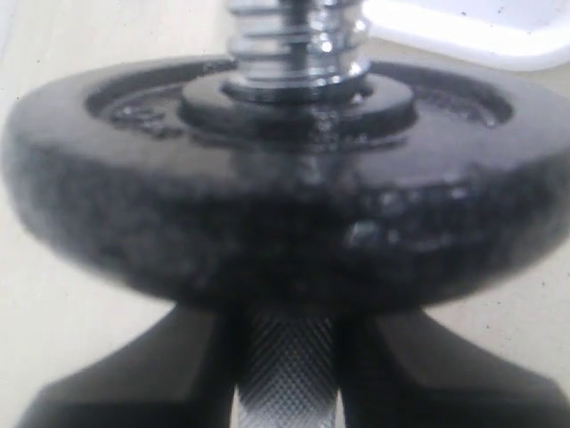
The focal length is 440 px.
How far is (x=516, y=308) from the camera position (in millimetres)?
170

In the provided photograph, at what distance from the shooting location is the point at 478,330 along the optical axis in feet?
0.57

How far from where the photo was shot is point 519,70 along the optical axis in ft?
0.59

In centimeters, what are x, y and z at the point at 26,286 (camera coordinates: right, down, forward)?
(-19.4, 7.0, 33.4)

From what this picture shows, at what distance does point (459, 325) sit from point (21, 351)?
303 millimetres

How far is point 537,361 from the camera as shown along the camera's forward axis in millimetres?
163

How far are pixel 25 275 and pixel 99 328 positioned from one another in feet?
0.32

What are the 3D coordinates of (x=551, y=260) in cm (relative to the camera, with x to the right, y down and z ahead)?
(10.1, 2.5, 16.8)

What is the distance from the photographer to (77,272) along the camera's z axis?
307mm

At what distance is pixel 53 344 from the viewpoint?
0.999 feet

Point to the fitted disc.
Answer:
(268, 223)

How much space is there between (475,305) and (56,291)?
0.906 feet

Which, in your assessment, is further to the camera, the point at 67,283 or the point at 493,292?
the point at 67,283

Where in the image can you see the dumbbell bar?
[285, 374]

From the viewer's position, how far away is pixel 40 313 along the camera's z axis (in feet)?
1.04

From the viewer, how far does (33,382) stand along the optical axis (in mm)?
307

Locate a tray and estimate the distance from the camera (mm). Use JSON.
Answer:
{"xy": [481, 30], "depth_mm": 189}

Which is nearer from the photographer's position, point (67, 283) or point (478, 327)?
point (478, 327)

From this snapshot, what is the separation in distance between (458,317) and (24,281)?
1.018 feet
